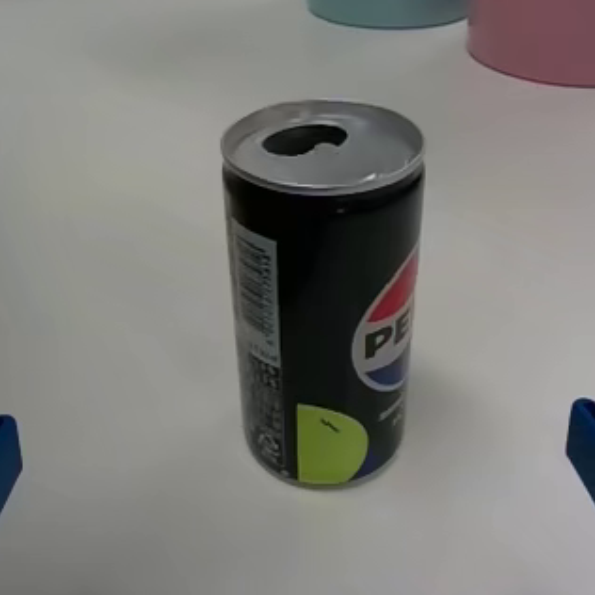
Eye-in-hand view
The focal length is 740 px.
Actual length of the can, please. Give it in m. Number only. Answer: 0.113
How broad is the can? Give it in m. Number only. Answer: 0.049
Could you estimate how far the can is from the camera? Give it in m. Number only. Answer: 0.182
